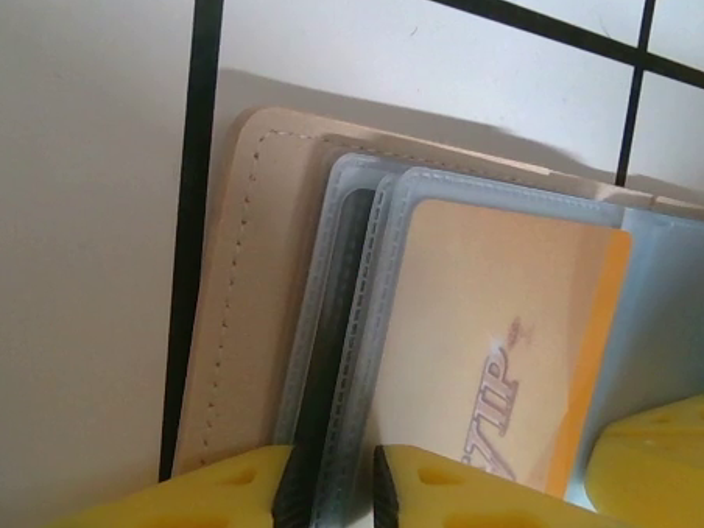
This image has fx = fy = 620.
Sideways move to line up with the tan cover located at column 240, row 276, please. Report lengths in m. Left by 0.014 m.
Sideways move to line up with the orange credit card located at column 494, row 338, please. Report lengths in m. Right by 0.028 m.
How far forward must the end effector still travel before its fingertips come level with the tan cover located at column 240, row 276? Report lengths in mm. 8 mm.
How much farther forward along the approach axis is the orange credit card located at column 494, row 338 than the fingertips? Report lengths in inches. 0.8 in.
